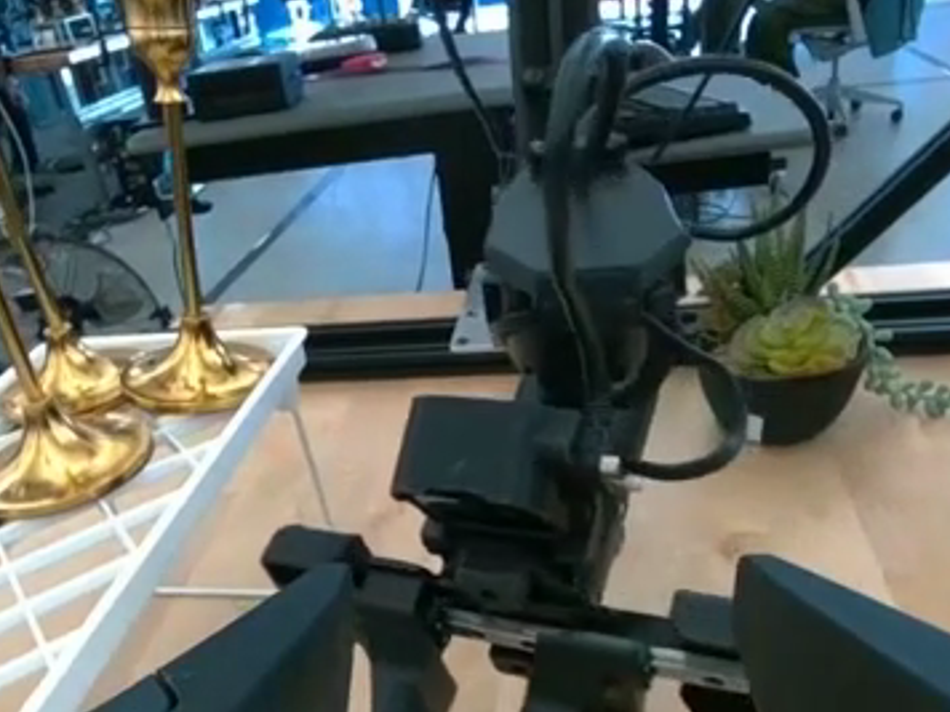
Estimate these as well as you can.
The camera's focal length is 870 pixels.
If we only count the gripper's forward direction, how far is the gold cup @ (193, 377) from the fingertips? Give it in inches. A rough figure will do. Number only.
10

Tell me the sideways distance I'd have to cover to line up with the gold cup @ (193, 377). Give it in inches. A rough figure will do.
left by 5

